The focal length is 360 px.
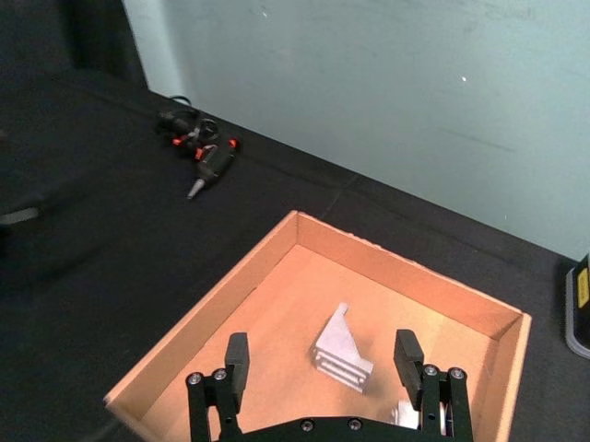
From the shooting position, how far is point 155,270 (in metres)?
0.327

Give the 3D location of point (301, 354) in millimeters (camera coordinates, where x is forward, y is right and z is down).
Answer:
(270, 6, 99)

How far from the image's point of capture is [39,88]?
59.2 cm

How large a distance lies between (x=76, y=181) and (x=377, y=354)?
1.234 ft

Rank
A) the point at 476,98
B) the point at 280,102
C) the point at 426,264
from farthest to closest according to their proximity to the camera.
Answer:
the point at 280,102 → the point at 476,98 → the point at 426,264

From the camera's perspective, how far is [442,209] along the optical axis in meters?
0.396

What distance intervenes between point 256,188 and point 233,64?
541 millimetres

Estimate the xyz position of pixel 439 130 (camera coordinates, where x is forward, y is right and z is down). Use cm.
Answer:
(63.4, 25.4, -16.1)

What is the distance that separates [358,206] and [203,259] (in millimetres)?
173

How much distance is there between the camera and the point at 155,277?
32.1cm

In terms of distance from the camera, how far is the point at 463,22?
0.523 metres

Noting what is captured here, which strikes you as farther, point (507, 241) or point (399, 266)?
point (507, 241)

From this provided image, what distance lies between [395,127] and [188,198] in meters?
0.445

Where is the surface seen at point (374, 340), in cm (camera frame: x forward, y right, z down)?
(28.0, 6.2, 9.2)

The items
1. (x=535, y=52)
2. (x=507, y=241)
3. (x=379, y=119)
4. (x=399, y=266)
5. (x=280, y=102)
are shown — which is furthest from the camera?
(x=280, y=102)

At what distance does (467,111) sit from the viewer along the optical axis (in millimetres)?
589

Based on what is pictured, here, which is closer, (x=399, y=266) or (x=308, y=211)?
(x=399, y=266)

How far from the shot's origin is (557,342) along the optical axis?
0.939 feet

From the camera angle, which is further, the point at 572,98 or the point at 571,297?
the point at 572,98

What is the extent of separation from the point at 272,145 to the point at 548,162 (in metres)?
0.432

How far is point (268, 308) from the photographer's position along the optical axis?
298 millimetres

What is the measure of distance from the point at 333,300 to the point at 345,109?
51.8 centimetres

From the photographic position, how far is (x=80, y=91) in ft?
1.928
